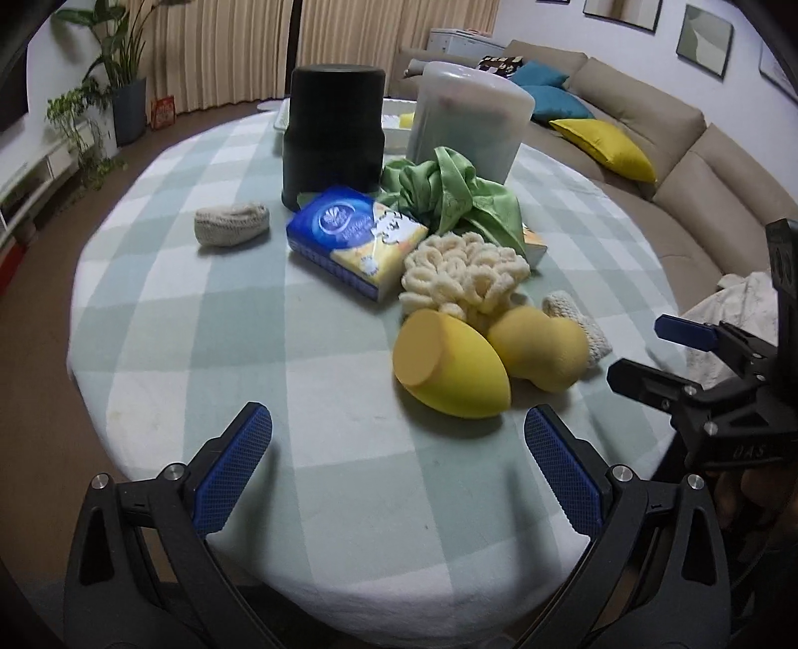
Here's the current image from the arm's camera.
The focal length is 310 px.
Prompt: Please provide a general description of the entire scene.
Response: A round table covered with a checked cloth stands in a living room and holds sponges, fabric items, a small printed packet and tall containers. Gripper jaws extend over the table in the foreground, while a sofa, curtains and potted plants are visible in the background.

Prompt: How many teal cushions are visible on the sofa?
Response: Two teal cushions

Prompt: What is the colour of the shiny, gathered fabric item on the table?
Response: Green

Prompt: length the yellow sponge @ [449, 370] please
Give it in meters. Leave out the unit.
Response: 0.057

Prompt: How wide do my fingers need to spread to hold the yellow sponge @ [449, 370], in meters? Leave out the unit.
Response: 0.036

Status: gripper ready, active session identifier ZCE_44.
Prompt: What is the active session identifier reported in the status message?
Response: The active session identifier is ZCE_44.

